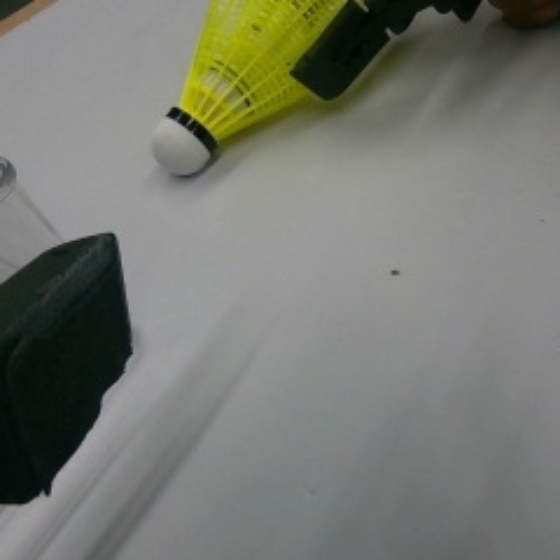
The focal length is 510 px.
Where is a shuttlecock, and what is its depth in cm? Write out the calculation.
Pixel: (260, 33)
Edge pixels: (193, 59), (296, 103)
Apparent size = sqrt((296 - 193)^2 + (103 - 59)^2) = 112 px
Physical size ≈ 5.2 cm
Depth = focal length * physical size / apparent size = 510 * 5.2 / 112 = 23.7 cm
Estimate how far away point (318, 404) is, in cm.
15.6
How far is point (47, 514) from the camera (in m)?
0.151
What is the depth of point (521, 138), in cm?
21.2
